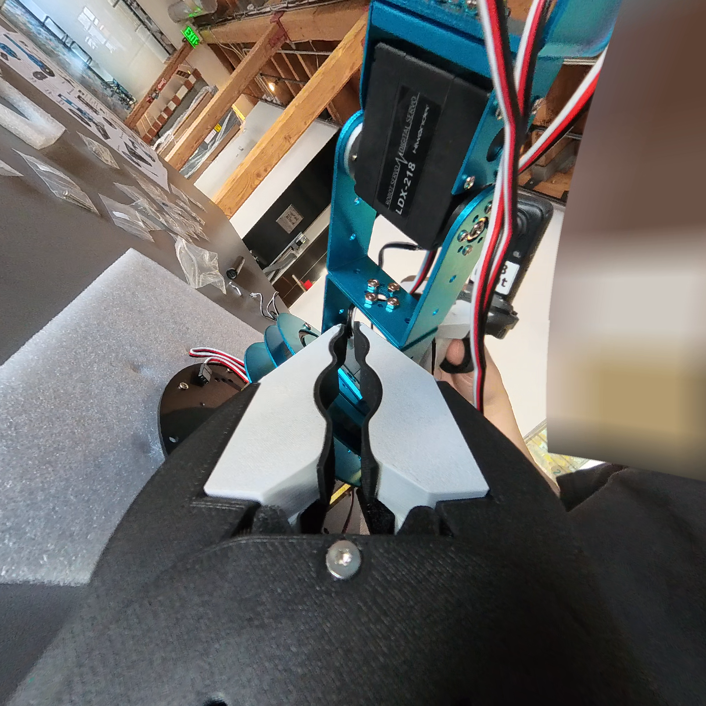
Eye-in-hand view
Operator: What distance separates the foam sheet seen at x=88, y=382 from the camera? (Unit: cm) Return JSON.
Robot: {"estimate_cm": 13.9}
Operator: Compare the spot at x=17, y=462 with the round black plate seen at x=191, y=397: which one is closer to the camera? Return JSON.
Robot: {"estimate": "spot at x=17, y=462"}
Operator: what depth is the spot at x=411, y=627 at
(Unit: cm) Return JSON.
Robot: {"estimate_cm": 4.3}
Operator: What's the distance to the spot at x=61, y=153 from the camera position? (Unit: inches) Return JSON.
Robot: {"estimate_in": 12.9}
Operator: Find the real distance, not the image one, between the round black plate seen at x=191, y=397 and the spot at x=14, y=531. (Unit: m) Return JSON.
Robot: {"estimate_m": 0.091}
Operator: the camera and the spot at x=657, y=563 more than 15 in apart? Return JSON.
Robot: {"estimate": false}
